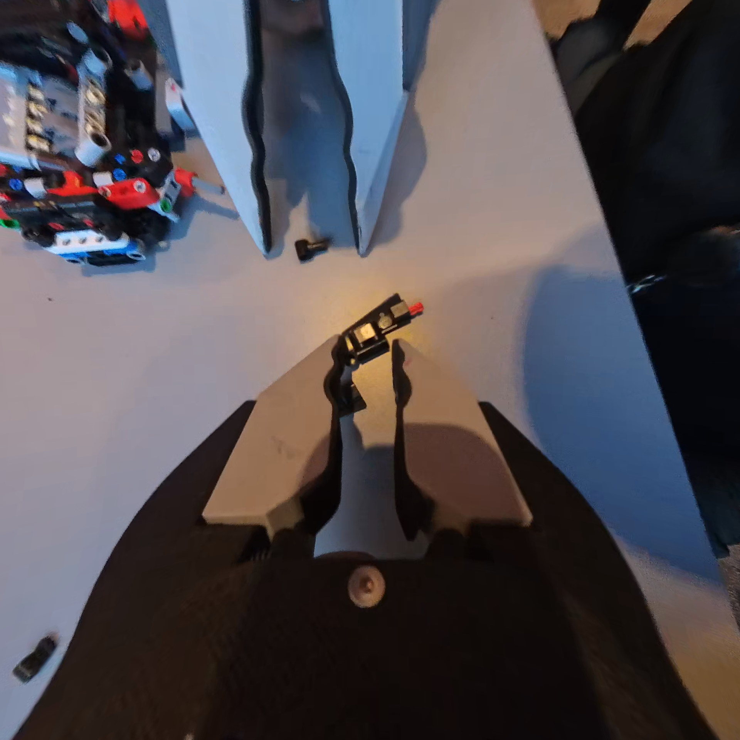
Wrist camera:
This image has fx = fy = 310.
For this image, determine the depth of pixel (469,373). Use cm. 15.4 centimetres
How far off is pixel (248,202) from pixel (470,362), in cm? 12.6 centimetres
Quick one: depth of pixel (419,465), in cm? 7.5 centimetres
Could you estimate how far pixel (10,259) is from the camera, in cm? 16.7 centimetres
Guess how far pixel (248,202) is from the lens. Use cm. 13.7 centimetres
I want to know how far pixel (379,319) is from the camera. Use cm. 15.4 centimetres
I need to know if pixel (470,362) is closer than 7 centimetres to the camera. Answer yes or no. No
